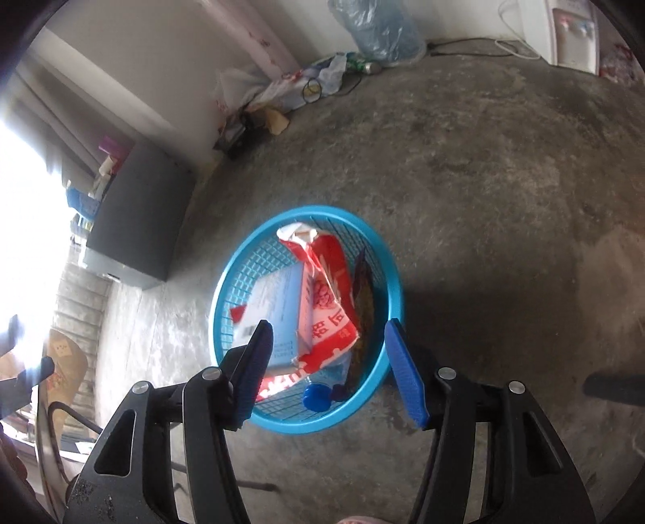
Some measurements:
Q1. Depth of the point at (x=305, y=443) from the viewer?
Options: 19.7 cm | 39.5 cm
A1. 39.5 cm

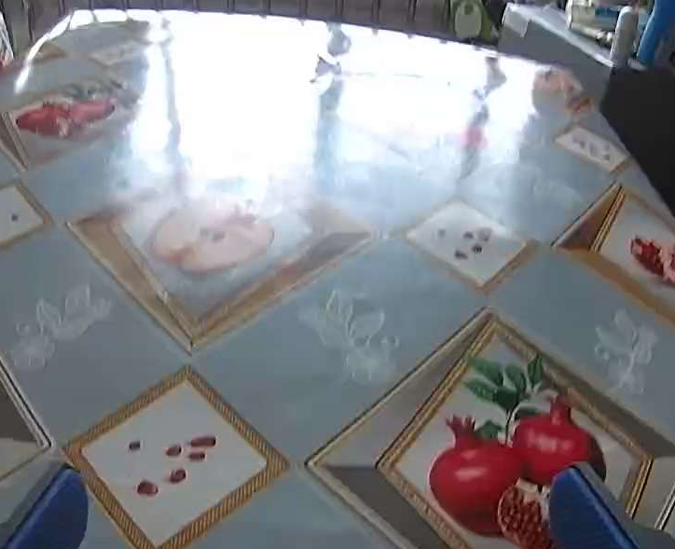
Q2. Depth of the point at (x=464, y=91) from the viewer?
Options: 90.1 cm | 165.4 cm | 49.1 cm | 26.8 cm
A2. 49.1 cm

